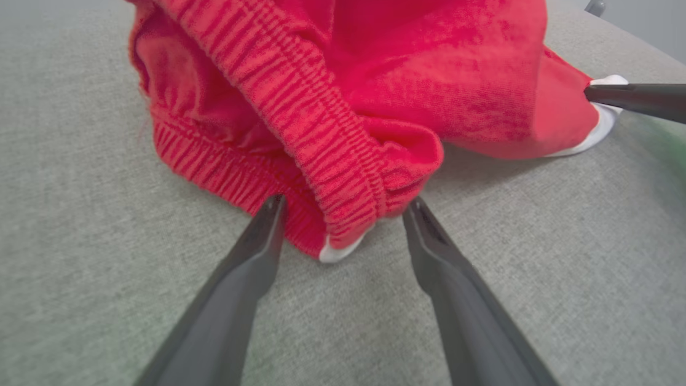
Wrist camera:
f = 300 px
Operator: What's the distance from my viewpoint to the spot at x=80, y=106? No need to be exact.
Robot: The depth of the spot at x=80, y=106 is 14 centimetres.
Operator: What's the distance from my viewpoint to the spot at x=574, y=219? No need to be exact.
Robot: The depth of the spot at x=574, y=219 is 15 centimetres.
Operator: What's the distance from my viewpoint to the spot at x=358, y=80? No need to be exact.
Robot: The depth of the spot at x=358, y=80 is 10 centimetres.
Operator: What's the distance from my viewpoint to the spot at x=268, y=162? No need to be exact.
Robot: The depth of the spot at x=268, y=162 is 10 centimetres.
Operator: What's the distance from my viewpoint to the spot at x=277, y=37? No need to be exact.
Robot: The depth of the spot at x=277, y=37 is 7 centimetres.
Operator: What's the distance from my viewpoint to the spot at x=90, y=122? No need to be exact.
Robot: The depth of the spot at x=90, y=122 is 13 centimetres.
